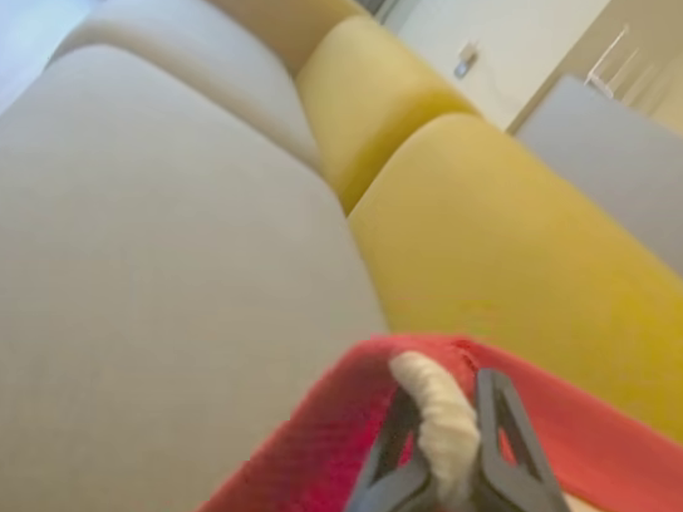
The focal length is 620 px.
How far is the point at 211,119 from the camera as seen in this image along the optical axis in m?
1.200

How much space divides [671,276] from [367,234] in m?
0.683

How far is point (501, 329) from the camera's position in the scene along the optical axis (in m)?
0.796

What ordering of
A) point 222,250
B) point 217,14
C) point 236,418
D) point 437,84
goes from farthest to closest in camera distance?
point 217,14, point 437,84, point 222,250, point 236,418

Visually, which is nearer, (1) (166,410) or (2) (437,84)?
(1) (166,410)

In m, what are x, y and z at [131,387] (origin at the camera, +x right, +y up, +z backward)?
(-0.154, -0.098, -0.479)

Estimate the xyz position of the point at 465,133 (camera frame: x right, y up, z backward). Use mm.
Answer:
(250, 245, -1250)

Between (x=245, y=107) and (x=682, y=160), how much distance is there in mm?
939

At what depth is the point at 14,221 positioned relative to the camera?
593 mm

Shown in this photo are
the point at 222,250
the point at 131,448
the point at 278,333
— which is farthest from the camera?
the point at 222,250

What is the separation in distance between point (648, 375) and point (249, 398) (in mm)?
398

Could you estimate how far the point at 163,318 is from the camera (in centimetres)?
58.1

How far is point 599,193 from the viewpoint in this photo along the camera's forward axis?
1.266 meters

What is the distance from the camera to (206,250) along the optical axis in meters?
0.744

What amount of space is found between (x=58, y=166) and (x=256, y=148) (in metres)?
0.539

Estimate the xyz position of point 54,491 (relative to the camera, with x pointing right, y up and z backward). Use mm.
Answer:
(-168, -139, -378)

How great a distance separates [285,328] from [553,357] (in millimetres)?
313

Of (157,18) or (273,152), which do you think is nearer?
(273,152)

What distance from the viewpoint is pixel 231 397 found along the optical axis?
535mm

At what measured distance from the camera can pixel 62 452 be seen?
400mm

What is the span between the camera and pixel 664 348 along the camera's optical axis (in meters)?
0.598

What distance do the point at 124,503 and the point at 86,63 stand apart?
88.2cm

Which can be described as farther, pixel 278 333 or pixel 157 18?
pixel 157 18
